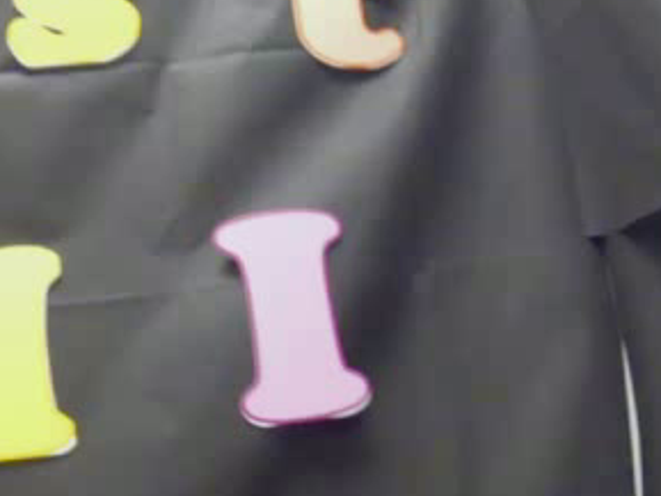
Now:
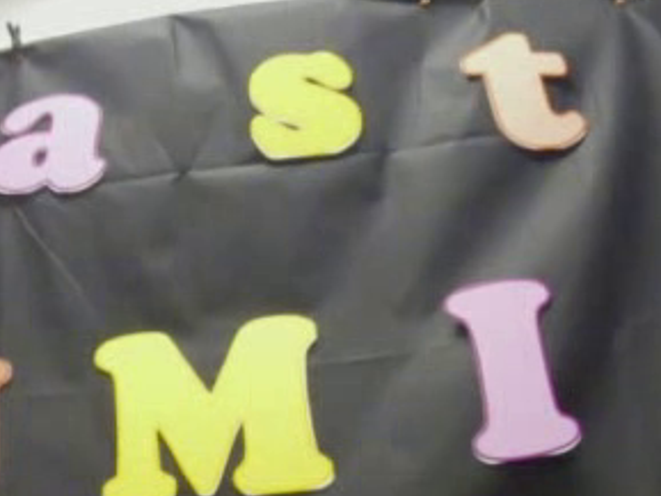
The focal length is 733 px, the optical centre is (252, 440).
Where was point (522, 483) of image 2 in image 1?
[299, 449]
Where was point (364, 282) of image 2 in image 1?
[121, 209]
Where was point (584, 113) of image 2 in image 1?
[403, 33]
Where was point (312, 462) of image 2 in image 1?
[49, 422]
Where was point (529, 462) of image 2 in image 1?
[308, 425]
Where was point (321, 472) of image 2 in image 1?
[60, 433]
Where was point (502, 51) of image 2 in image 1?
out of view
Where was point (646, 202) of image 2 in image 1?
[463, 133]
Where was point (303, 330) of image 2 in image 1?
[43, 264]
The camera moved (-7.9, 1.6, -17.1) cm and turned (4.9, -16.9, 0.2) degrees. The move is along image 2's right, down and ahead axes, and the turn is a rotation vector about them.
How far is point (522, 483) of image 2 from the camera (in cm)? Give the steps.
Same point in image 1: (299, 449)
Lens distortion: too large to triangulate
Estimated depth ~ 103.0 cm
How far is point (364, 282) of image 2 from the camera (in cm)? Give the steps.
Same point in image 1: (121, 209)
Lens distortion: too large to triangulate
Estimated depth ~ 114.2 cm
